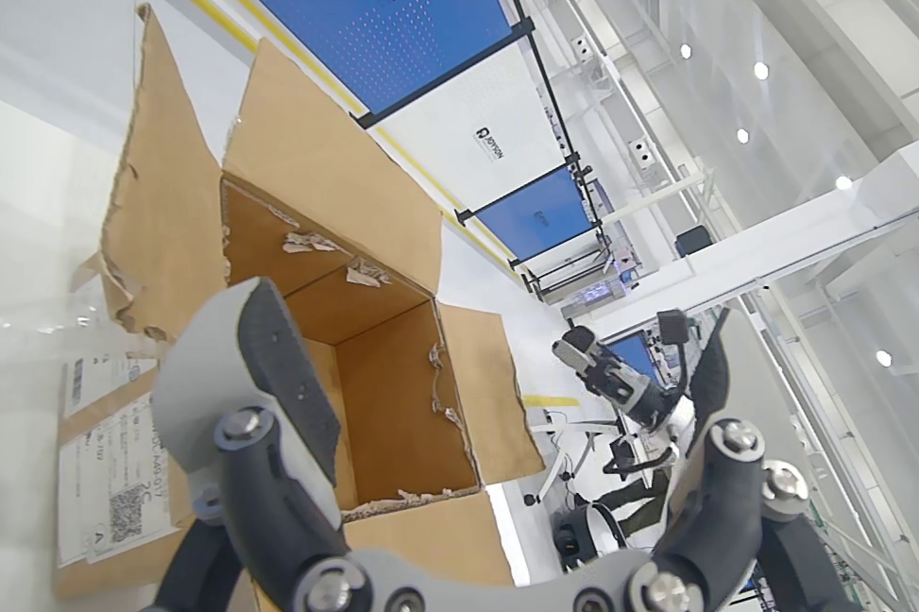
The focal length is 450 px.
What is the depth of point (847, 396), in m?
7.00
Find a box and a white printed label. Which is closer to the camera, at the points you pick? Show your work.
Box: at (303, 204), depth ≈ 36.9 cm
White printed label: at (114, 505), depth ≈ 25.6 cm
Depths: 25.6 < 36.9
Answer: white printed label
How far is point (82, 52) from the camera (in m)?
1.12
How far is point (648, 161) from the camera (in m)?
7.54
